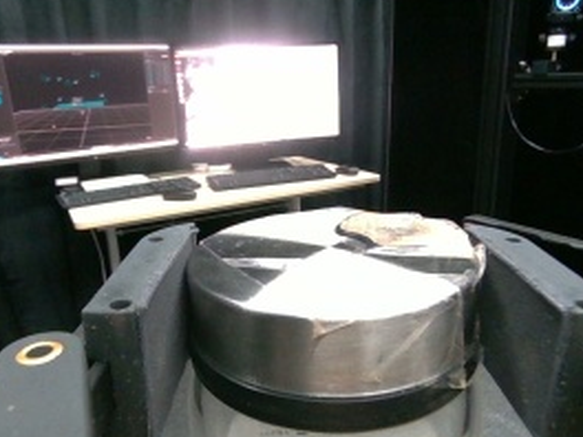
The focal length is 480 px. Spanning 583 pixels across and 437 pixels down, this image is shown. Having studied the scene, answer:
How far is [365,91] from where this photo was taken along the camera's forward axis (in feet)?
8.16

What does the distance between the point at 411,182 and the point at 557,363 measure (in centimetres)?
166.5

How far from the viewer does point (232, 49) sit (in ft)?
6.44

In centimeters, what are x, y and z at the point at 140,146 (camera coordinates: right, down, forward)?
(-60.0, -28.4, 189.6)

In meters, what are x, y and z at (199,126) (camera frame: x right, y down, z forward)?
(-0.382, -0.380, 1.997)

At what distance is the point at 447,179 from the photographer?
156.8 cm

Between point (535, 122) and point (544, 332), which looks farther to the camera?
point (535, 122)

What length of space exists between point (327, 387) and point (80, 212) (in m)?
1.55

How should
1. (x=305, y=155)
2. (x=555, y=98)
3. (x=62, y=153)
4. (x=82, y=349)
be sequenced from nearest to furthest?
(x=82, y=349)
(x=555, y=98)
(x=62, y=153)
(x=305, y=155)

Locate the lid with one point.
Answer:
(332, 303)

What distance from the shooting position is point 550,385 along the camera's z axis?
0.08 m

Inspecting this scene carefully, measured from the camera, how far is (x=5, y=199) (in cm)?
184.4

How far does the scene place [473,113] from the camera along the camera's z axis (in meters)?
1.44

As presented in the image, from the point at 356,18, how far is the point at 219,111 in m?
0.90

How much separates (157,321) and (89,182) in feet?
6.35

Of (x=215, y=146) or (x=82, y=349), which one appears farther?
(x=215, y=146)

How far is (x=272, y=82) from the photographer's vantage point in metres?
2.04

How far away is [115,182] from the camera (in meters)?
1.84
